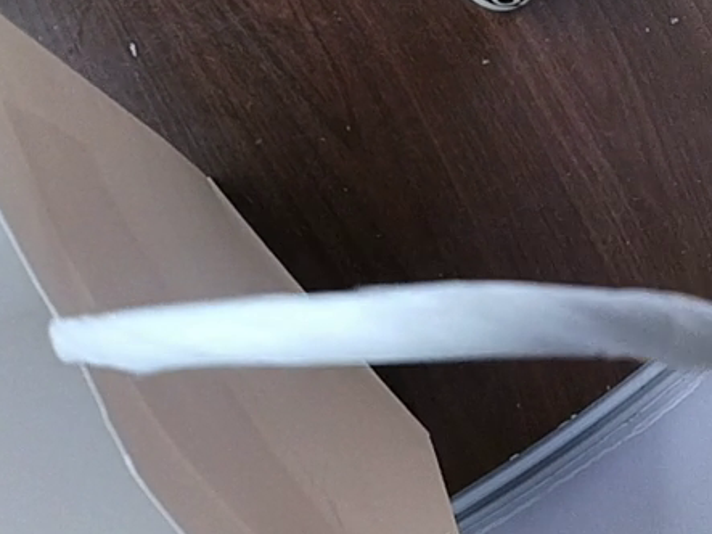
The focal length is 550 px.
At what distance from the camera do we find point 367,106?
0.336 metres

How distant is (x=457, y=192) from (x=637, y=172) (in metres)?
0.145

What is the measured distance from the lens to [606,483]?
1.170 ft

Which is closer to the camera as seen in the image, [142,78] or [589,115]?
[142,78]

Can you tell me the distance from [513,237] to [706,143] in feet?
0.649

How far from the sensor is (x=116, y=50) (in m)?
0.313

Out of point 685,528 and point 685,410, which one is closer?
point 685,528

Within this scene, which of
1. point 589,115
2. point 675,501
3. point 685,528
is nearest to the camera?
point 685,528

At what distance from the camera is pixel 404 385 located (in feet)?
1.127

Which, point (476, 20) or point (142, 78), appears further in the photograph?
point (476, 20)

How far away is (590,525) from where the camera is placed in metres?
0.330

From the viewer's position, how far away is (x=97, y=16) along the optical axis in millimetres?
310

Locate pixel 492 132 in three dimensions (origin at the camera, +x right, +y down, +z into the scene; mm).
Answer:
(91, -89, 347)

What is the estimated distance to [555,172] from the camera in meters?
0.354

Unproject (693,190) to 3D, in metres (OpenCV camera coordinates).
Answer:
(0.266, -0.061, 0.371)

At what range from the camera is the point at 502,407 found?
35.4 centimetres

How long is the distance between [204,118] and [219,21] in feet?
0.217

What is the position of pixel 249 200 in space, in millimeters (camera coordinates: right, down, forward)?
(-65, -41, 328)

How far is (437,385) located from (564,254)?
0.124 m

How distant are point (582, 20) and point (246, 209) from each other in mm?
280

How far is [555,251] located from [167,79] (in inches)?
10.99

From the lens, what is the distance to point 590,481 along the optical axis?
366 mm

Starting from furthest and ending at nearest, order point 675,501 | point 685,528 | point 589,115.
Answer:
point 589,115 → point 675,501 → point 685,528
